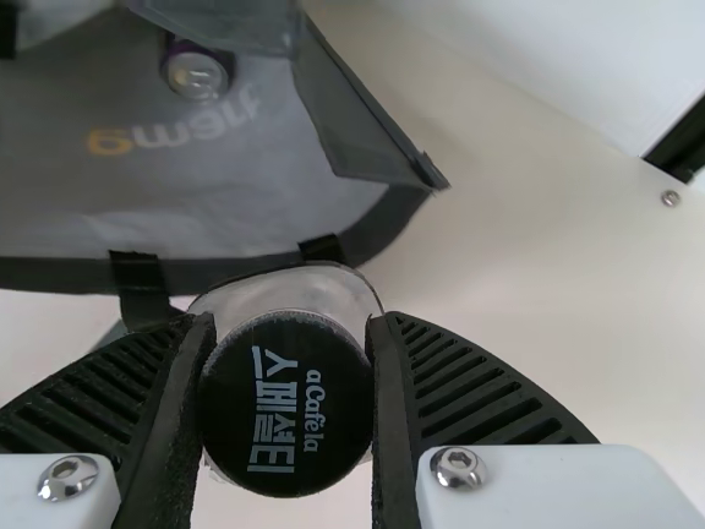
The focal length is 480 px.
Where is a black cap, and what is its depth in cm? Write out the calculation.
Position in the image: (285, 392)
Edges: (285, 311), (285, 496)
Span in the image = 496 - 311 = 185 px
Physical span ≈ 3.9 cm
Depth = focal length · physical span / span in the image = 480 · 3.9 / 185 = 10.1 cm
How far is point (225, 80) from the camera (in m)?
0.411
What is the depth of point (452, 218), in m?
0.399
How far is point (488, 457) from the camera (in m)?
0.066
